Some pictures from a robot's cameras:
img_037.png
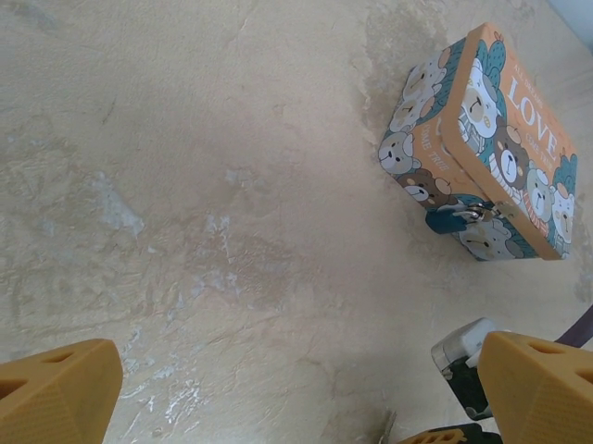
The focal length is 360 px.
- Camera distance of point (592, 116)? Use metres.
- about 0.626 metres
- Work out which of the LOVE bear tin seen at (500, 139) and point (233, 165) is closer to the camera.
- point (233, 165)
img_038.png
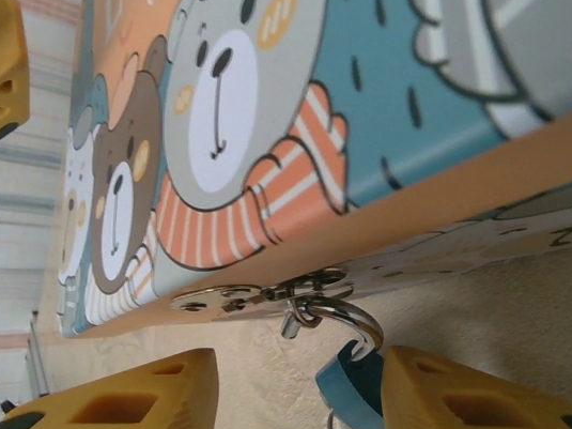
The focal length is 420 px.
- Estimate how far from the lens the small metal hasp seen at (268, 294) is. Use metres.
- about 0.075 metres
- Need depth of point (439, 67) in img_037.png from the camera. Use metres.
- about 0.297 metres
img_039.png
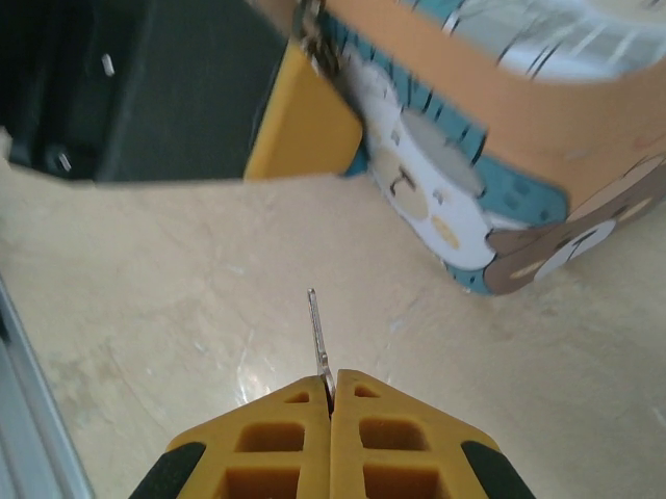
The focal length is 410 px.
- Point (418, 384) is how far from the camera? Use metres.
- about 0.173 metres
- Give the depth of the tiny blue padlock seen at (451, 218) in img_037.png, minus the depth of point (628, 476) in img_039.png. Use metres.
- 0.166 metres
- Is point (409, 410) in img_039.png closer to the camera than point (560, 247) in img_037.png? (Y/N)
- Y
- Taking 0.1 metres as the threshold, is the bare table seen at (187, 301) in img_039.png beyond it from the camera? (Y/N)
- Y
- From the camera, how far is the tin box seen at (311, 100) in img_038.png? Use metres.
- about 0.042 metres
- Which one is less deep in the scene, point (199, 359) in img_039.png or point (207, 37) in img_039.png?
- point (207, 37) in img_039.png
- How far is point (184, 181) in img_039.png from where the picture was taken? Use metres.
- about 0.100 metres
